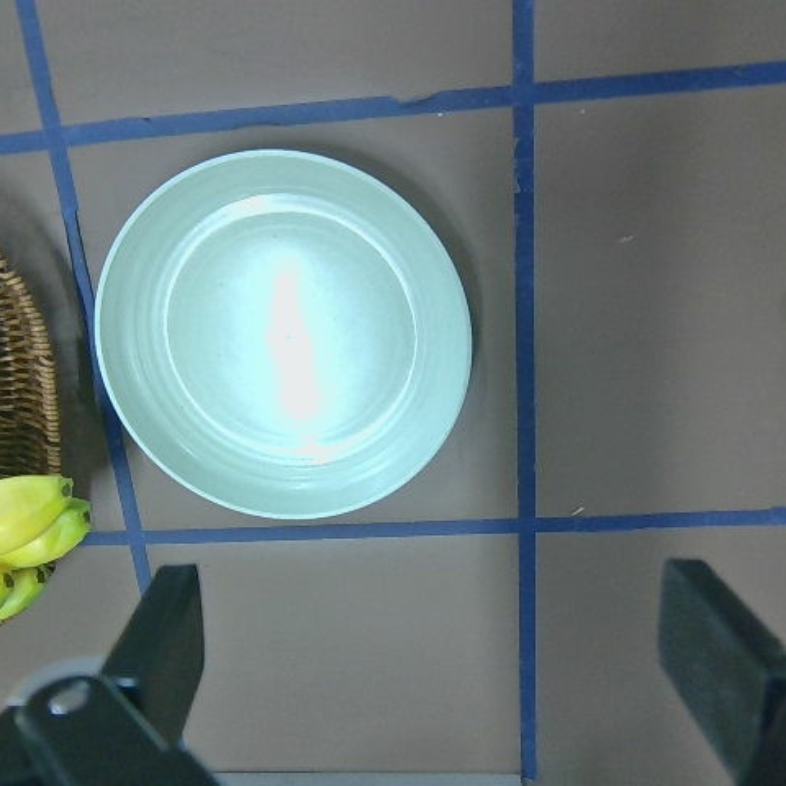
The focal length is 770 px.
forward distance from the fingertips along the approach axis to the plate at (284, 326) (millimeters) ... 257
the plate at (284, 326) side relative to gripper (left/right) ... left
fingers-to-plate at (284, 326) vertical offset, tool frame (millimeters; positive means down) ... -20
